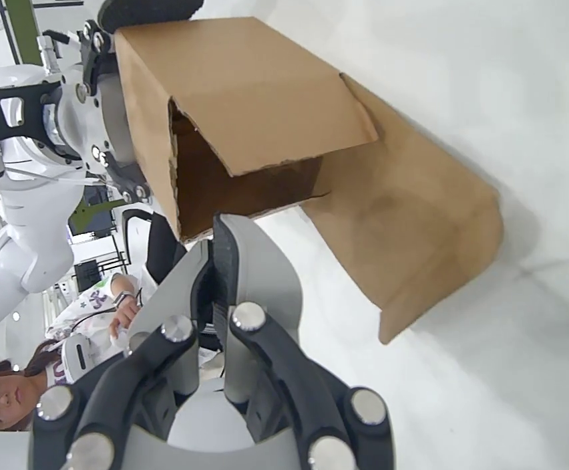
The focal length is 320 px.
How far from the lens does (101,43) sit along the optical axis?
0.464ft

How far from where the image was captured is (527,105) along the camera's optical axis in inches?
3.63

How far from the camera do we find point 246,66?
0.425ft

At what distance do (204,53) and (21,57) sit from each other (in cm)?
84.4

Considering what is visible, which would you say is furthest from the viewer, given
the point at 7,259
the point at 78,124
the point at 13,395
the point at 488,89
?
the point at 13,395

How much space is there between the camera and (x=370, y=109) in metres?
0.129

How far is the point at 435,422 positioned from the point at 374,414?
0.114 meters

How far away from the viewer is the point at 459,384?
5.49 inches

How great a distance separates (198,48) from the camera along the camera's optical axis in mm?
132

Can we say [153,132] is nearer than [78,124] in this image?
Yes

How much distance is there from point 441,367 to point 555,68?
11.5 centimetres

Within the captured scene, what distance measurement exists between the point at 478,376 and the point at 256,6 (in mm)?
206

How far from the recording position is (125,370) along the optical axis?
6.7 centimetres

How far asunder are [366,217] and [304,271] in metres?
0.082

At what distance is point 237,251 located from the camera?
0.098 meters

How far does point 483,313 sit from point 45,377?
1.105m

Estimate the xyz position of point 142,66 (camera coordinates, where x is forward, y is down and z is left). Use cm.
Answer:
(11.8, -6.8, 5.7)

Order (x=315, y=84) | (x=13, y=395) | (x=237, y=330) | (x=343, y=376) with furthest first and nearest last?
1. (x=13, y=395)
2. (x=343, y=376)
3. (x=315, y=84)
4. (x=237, y=330)

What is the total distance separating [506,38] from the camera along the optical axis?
91 millimetres

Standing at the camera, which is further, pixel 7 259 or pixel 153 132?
pixel 7 259

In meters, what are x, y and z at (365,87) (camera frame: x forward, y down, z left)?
(0.133, -0.059, -0.032)

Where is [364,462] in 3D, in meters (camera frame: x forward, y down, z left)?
(0.062, 0.043, -0.015)

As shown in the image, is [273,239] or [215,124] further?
[273,239]
